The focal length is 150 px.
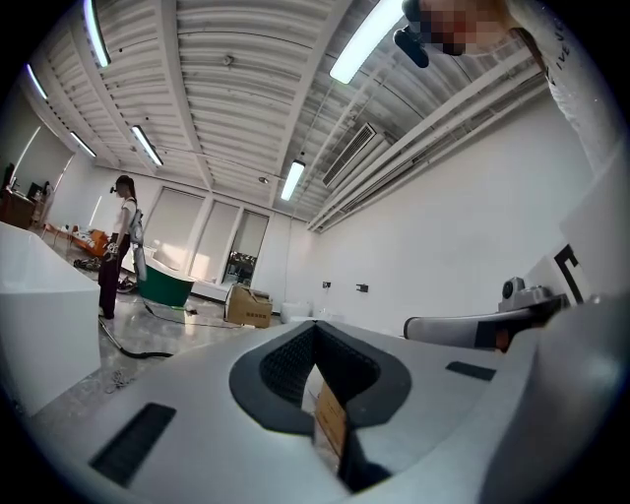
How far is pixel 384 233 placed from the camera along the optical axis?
2.000m

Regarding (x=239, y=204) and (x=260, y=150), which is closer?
(x=260, y=150)

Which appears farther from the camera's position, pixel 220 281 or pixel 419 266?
pixel 220 281

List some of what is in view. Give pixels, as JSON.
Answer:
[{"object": "ceiling strip lights", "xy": [364, 44]}]

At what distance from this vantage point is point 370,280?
78.80 inches

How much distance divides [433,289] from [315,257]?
3.110 m

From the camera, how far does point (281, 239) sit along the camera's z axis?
13.266 ft

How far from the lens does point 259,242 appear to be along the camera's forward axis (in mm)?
3939

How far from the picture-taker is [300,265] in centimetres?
408.9

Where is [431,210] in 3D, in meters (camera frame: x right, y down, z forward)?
(1.320, -0.447, 1.379)

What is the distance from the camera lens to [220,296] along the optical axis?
3.228m

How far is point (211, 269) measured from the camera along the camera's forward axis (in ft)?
10.953

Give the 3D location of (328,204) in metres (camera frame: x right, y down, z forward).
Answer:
(0.300, -0.945, 2.976)

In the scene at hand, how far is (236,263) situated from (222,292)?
2.739 ft

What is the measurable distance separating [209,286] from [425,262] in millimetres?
4243

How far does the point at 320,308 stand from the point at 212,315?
7.018 feet

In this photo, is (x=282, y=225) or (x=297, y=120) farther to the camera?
(x=282, y=225)

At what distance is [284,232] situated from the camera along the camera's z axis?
4.111 metres
